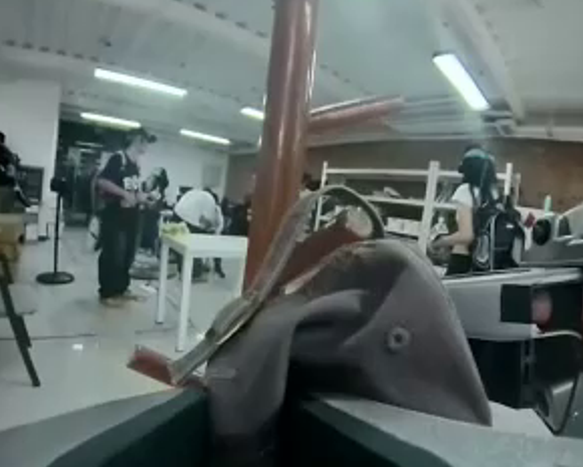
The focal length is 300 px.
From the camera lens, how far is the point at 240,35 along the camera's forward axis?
282.9 centimetres

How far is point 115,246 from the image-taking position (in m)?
2.390

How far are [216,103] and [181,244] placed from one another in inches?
137.92

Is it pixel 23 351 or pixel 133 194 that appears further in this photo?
pixel 133 194

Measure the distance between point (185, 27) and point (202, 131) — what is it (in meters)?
2.339

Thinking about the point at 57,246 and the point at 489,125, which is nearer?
the point at 57,246

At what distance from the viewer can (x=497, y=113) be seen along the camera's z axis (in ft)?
11.214

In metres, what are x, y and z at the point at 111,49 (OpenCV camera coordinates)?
(-2.295, -2.457, 3.187)

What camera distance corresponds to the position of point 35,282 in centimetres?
247.1

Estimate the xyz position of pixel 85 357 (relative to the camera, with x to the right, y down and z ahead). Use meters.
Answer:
(-1.272, 0.793, 1.562)

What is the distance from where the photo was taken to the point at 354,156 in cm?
540.8

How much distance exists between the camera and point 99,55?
333.9 centimetres

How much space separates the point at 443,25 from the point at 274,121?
3.111 m

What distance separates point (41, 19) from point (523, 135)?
6.122m

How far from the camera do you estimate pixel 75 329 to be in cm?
185.0

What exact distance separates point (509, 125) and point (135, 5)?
449.3cm

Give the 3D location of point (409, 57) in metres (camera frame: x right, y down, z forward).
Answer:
(1.331, -1.912, 3.019)

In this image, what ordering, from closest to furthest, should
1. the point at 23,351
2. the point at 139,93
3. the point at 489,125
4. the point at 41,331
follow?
the point at 23,351
the point at 41,331
the point at 489,125
the point at 139,93

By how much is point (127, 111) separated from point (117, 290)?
3.509 m

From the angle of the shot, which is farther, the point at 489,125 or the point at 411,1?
the point at 489,125

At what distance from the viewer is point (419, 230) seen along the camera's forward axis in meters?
4.097

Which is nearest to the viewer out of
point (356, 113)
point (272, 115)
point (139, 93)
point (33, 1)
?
point (272, 115)

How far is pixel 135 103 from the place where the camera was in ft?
14.707
